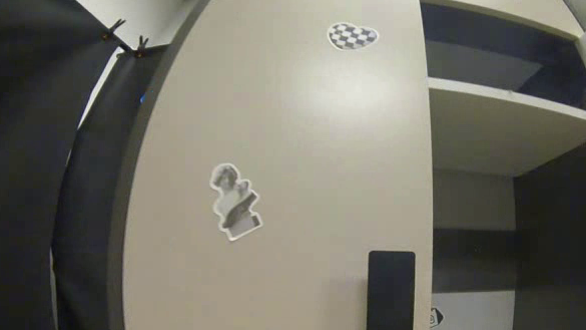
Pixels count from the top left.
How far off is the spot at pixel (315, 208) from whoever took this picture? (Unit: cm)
Approximately 11.2 cm.
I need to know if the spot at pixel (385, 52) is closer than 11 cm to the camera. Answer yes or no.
No.
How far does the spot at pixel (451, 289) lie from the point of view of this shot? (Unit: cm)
Approximately 33.2 cm.
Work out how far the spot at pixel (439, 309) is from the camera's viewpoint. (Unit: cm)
Approximately 32.5 cm.
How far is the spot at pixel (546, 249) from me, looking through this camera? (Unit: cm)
Approximately 26.7 cm.
